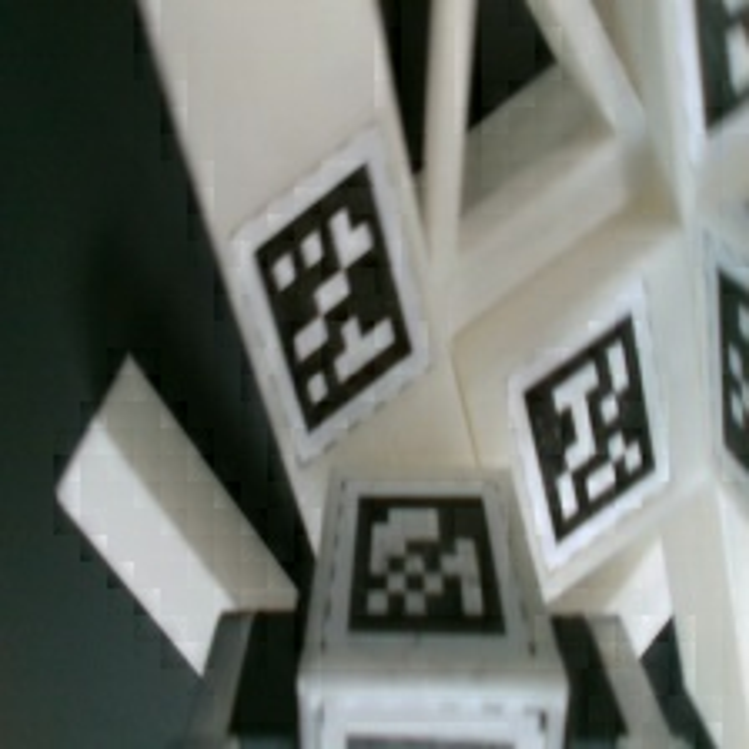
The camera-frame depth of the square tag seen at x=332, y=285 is 8.3 centimeters.
